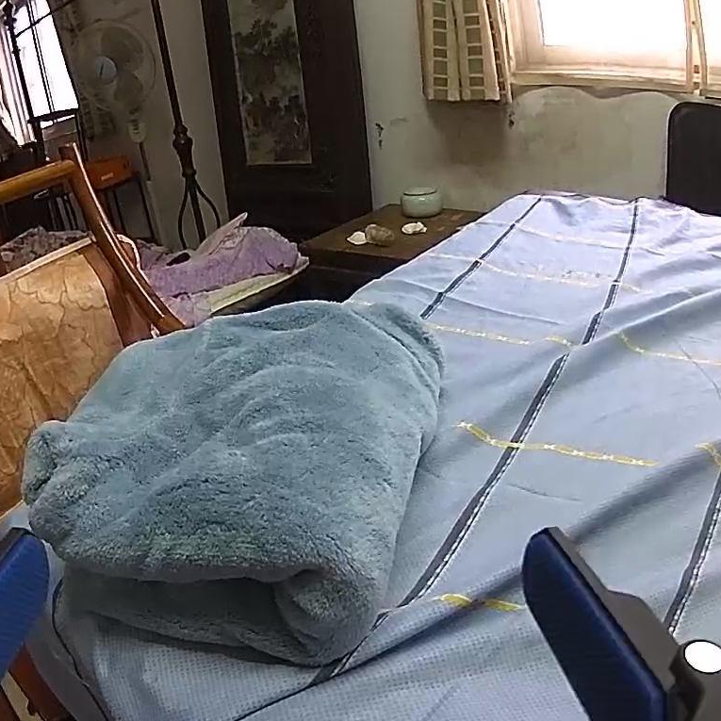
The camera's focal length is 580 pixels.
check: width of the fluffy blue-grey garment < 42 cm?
Yep.

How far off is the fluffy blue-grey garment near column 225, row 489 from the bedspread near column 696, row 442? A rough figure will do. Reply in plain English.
Taking depth into account, the bedspread near column 696, row 442 and the fluffy blue-grey garment near column 225, row 489 are 32 cm apart.

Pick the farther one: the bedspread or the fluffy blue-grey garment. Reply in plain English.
Of the two, the bedspread and the fluffy blue-grey garment, the farther is the bedspread.

